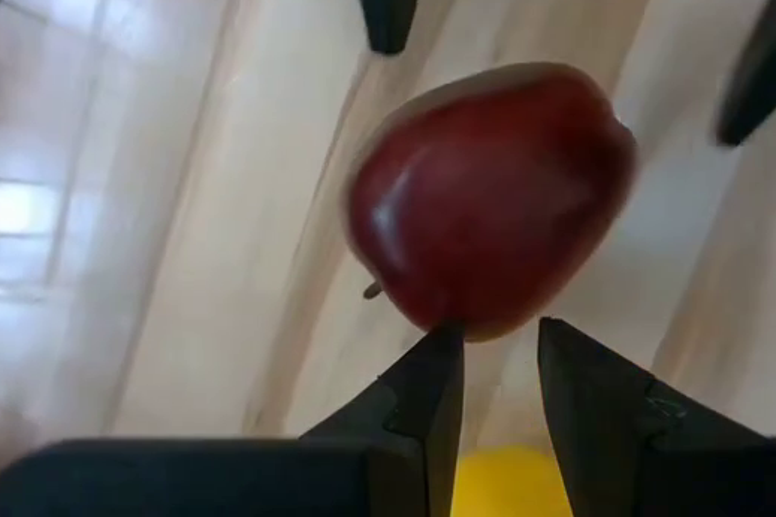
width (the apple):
70 mm.
